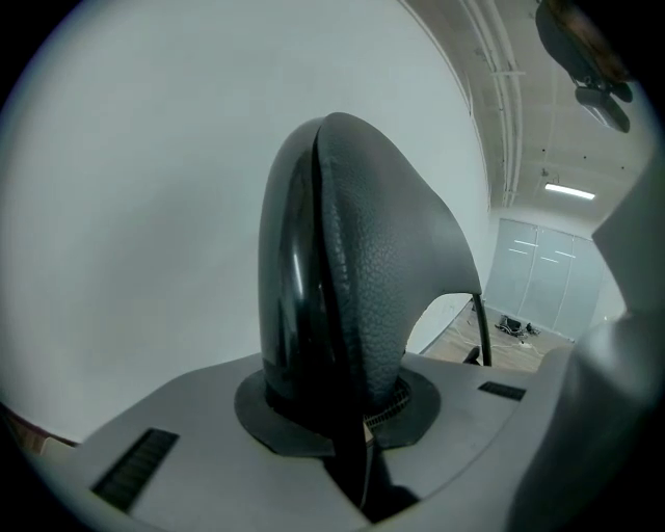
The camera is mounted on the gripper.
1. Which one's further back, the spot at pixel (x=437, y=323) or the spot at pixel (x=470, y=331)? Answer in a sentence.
Of the spot at pixel (x=437, y=323) and the spot at pixel (x=470, y=331), the one with the larger depth is the spot at pixel (x=470, y=331).
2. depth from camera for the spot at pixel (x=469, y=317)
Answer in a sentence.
The range from the camera to the spot at pixel (x=469, y=317) is 6.2 feet.
